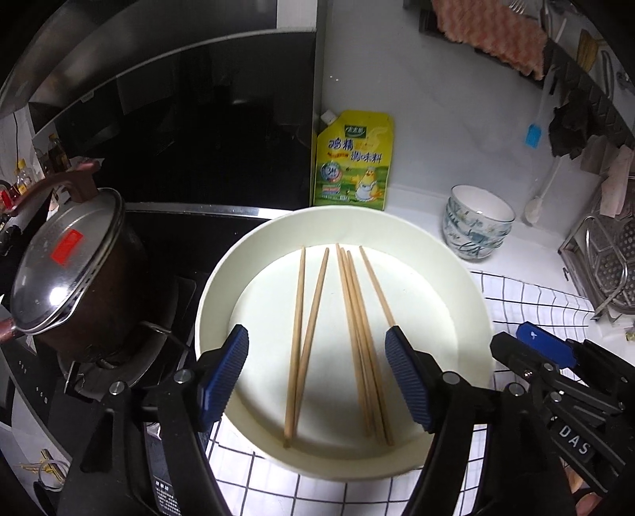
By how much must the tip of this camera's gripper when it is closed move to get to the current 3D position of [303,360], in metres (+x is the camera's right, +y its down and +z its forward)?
(-0.014, 0.058, 0.096)

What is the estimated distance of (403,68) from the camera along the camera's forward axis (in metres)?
0.255

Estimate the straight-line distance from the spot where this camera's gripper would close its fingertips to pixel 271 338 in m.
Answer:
0.128

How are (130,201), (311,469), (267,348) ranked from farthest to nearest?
(130,201)
(267,348)
(311,469)

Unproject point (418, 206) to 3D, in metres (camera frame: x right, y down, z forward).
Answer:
(0.194, -0.114, 0.427)

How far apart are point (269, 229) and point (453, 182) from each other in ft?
1.138

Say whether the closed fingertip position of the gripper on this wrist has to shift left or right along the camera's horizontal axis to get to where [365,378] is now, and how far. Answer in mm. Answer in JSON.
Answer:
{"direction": "right", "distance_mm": 48}

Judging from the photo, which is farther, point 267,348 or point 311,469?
point 267,348

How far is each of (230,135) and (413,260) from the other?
1.018ft

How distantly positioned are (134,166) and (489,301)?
0.670 m

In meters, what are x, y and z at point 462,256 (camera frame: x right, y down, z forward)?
(0.243, -0.016, 0.357)

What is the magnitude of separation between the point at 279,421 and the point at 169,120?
42.6cm

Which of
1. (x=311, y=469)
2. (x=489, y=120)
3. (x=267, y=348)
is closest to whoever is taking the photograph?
(x=311, y=469)

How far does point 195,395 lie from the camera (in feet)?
0.220

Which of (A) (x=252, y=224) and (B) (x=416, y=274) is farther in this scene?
(A) (x=252, y=224)

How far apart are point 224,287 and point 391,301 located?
7.48 inches

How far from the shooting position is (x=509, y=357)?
0.344ft

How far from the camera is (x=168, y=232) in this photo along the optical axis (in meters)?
0.371

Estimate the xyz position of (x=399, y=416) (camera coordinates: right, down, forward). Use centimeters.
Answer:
(7.9, 14.5, 19.3)

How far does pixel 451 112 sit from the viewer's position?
0.290 metres

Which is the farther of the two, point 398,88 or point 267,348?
point 398,88

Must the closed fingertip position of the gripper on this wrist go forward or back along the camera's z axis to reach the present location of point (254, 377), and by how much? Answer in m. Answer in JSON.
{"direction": "forward", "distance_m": 0.084}

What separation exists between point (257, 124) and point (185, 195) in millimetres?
206

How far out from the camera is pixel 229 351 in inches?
3.63

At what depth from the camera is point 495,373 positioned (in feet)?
0.776

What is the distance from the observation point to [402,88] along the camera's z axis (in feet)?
0.924

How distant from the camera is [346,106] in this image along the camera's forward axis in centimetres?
32.3
